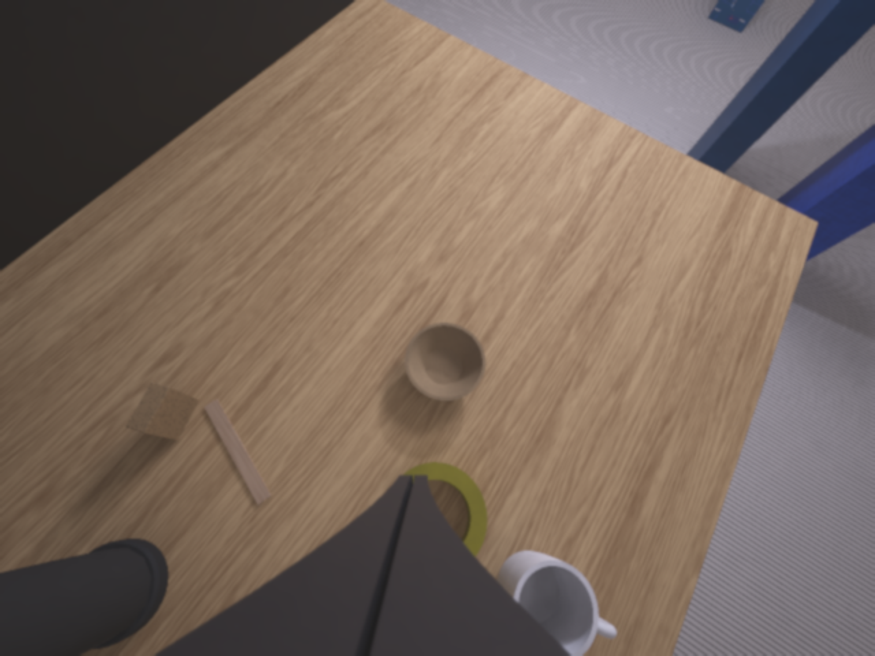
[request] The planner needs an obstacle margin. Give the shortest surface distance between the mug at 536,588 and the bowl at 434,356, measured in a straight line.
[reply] about 173 mm
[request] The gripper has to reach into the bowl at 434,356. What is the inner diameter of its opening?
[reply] about 91 mm
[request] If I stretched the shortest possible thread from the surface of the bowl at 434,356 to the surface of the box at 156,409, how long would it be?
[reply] about 245 mm
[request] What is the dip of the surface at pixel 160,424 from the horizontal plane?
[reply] about 90°
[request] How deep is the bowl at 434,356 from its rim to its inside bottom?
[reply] about 26 mm
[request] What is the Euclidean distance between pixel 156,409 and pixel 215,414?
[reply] about 70 mm
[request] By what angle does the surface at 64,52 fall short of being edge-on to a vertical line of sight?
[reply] about 0°
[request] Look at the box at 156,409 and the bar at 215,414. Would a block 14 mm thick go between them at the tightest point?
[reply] no
